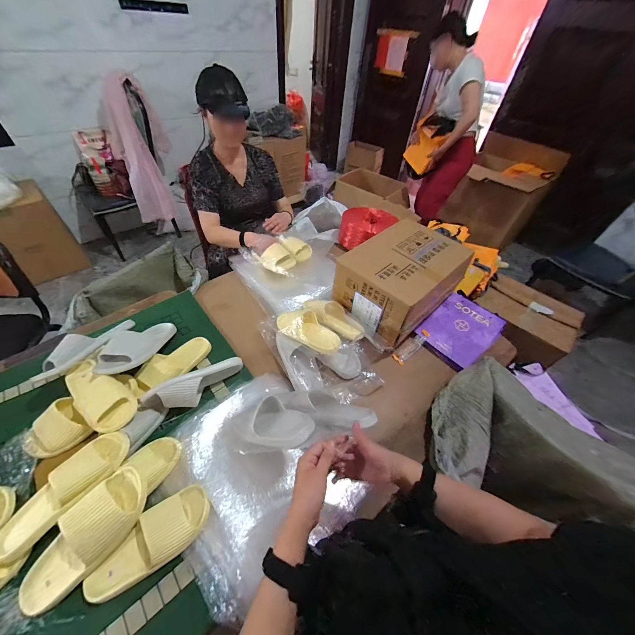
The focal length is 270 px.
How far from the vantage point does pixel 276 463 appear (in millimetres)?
633

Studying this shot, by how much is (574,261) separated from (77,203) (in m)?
3.285

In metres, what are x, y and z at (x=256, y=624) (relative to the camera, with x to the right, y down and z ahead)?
(-0.068, 0.343, 0.297)

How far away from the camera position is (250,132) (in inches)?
80.55

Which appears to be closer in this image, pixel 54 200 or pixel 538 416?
pixel 538 416

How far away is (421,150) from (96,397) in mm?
1897

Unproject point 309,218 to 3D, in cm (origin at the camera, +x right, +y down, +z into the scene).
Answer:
(-4.0, -47.6, 128.9)

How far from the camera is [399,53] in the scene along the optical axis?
207.1 centimetres

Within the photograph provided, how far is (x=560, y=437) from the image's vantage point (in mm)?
676

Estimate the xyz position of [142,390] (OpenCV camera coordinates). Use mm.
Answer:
(-476, 197, 724)

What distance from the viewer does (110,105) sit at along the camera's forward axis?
1520mm

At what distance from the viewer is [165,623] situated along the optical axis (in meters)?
0.483

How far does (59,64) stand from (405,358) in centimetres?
238.5

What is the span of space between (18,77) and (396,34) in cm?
240.6

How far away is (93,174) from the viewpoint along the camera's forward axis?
5.411 ft

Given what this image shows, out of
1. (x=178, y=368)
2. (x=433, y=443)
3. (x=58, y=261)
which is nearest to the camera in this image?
(x=433, y=443)

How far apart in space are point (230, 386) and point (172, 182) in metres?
1.994

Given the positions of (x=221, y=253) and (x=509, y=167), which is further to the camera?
(x=509, y=167)

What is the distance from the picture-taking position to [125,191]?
1.740 m

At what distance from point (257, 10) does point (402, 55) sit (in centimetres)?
109.9

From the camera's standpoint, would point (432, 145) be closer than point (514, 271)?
Yes

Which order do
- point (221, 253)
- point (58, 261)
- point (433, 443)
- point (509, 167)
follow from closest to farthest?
point (433, 443), point (221, 253), point (58, 261), point (509, 167)

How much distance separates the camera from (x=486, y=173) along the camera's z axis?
82.01 inches
